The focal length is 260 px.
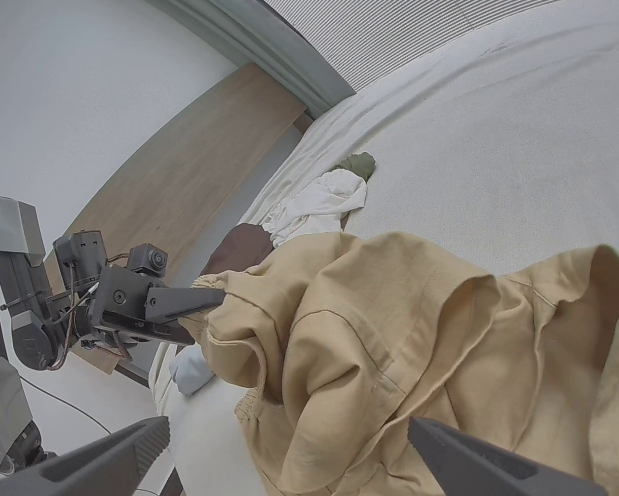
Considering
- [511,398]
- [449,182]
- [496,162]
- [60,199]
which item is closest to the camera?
[511,398]

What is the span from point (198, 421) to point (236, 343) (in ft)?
1.017

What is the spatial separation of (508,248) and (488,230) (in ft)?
0.098

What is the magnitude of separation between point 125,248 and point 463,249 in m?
0.915

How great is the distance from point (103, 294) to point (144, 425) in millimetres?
137

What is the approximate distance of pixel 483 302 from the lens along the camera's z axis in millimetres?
112

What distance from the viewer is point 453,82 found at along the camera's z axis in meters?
0.471

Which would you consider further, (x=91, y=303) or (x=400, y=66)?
(x=400, y=66)

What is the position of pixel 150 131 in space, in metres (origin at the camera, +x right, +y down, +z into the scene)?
(-0.628, -0.497, 0.906)

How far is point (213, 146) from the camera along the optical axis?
39.16 inches

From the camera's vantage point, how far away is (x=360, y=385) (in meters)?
0.113

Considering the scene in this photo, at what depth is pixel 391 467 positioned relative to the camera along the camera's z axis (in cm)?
11.9

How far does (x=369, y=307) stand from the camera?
5.86 inches

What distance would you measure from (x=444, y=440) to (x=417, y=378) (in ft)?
0.208

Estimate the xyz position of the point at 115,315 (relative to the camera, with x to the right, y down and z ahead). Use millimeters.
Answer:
(-150, 48, 161)

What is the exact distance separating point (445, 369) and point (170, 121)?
45.80 inches

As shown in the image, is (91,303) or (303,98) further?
(303,98)

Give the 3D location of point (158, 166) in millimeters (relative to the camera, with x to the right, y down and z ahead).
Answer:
(-552, -322, 856)

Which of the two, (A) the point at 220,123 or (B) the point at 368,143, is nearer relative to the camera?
(B) the point at 368,143

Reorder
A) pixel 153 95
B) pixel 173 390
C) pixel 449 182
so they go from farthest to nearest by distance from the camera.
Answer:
pixel 153 95
pixel 173 390
pixel 449 182

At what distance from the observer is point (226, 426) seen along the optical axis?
0.893 feet

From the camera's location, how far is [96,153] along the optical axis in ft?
2.490

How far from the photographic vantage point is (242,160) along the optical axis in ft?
3.468
